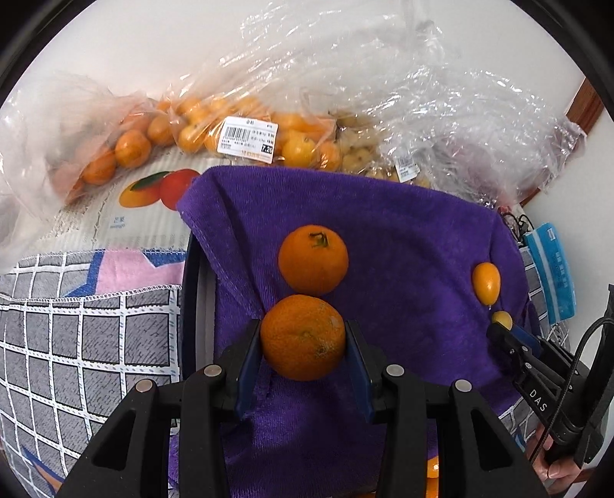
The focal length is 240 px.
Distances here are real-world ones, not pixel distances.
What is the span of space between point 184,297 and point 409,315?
0.501 feet

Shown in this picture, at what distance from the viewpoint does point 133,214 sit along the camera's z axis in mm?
155

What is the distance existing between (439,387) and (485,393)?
15.7 cm

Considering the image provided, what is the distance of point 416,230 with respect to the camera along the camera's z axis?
0.198m

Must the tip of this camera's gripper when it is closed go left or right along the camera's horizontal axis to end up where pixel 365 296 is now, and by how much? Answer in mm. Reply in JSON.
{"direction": "right", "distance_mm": 44}

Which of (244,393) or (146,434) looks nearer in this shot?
(146,434)

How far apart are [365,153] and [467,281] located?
0.514ft

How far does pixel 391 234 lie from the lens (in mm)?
193

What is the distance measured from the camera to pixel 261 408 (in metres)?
0.117

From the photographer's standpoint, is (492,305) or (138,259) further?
(492,305)

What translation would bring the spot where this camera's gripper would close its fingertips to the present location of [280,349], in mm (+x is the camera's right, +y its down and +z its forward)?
(-9, 1, -35)

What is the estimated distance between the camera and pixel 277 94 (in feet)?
0.571

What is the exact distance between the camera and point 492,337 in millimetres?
159

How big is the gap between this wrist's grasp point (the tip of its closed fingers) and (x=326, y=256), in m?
0.042

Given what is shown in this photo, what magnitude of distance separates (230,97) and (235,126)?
3.6 cm

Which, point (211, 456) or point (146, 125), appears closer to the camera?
point (211, 456)

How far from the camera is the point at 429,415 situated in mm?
62

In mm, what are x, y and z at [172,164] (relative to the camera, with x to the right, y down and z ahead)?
(-127, -98, 189)

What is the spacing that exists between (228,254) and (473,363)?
21.8cm

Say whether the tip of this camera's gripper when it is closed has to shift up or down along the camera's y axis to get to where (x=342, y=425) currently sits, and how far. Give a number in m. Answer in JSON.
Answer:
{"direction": "down", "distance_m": 0.063}

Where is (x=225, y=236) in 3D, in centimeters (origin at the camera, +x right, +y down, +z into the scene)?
(-4.8, -1.8, 13.8)

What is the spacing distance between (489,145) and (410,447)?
0.262 m

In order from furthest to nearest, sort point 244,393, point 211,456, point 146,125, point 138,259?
point 146,125 > point 138,259 > point 244,393 > point 211,456

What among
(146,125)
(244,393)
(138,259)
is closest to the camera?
(244,393)

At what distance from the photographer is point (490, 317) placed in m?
0.175

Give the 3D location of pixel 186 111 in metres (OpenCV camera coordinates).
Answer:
(-0.121, -0.161, 0.184)

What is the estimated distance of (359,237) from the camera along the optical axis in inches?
7.28
